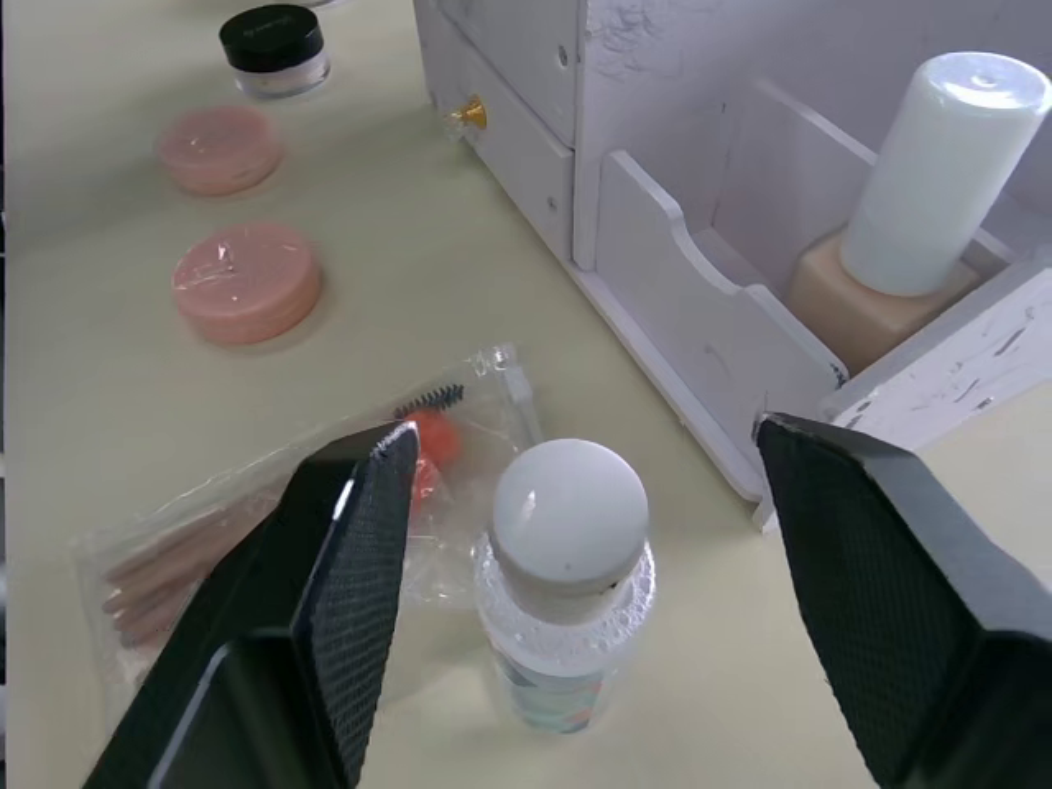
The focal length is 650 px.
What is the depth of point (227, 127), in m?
0.312
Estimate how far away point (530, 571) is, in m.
0.088
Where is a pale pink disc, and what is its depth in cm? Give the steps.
Pixel: (247, 283)
Endpoints: (181, 312), (311, 256)
Size in the image = √((311 − 181)² + (312 − 256)²) = 142 px
True size ≈ 5.2 cm
Distance from the camera = focal length × true size / size in the image = 650 × 5.2 / 142 = 23.8 cm
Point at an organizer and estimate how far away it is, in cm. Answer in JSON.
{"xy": [710, 130], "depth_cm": 21.7}
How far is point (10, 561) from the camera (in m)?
0.191
